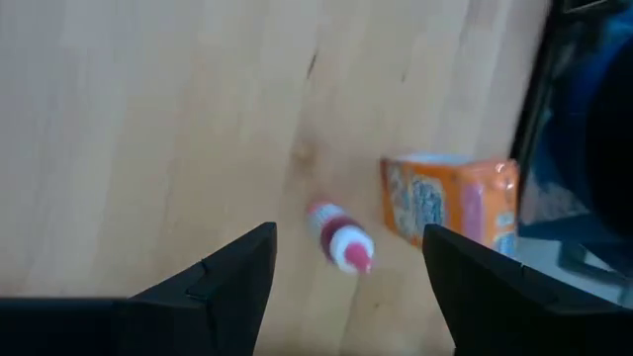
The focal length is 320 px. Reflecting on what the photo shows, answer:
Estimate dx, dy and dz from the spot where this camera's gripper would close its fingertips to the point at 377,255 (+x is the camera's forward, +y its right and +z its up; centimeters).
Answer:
(21.7, 4.9, -5.7)

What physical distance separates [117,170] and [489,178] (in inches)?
10.96

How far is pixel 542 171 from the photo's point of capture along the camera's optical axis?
0.355 meters

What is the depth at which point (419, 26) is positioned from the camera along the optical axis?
0.995ft

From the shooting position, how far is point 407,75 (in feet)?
1.008

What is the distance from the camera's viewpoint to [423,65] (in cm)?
31.0

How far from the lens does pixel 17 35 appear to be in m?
0.233

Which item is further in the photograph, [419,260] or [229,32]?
[419,260]

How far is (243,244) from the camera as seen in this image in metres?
0.086

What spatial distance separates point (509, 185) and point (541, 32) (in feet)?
0.785

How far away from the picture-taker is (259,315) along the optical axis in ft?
0.291

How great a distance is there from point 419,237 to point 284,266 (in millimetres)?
128

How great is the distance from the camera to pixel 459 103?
0.324m

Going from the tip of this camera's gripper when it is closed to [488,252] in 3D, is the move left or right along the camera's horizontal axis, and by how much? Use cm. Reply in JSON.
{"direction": "right", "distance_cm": 3.3}

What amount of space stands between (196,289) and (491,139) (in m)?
0.352

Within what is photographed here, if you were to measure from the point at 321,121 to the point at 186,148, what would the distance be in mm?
121

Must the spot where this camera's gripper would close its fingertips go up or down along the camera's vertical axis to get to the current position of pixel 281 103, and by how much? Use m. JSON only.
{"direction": "up", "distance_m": 0.088}

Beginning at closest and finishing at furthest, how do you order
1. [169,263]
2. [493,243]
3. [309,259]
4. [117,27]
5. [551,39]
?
[493,243]
[117,27]
[169,263]
[309,259]
[551,39]

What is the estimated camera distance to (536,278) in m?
0.067

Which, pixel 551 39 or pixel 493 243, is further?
pixel 551 39

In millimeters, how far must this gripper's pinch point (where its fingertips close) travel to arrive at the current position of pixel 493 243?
139

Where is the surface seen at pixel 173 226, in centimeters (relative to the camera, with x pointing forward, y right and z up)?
(27.6, -12.7, -4.0)

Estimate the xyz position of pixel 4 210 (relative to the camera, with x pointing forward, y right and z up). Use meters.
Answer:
(0.246, -0.244, -0.022)

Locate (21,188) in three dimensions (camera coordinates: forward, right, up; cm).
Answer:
(24.6, -23.2, -0.6)

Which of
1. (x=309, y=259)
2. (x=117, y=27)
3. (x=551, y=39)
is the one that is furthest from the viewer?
(x=551, y=39)

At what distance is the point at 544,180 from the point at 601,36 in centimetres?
14.9
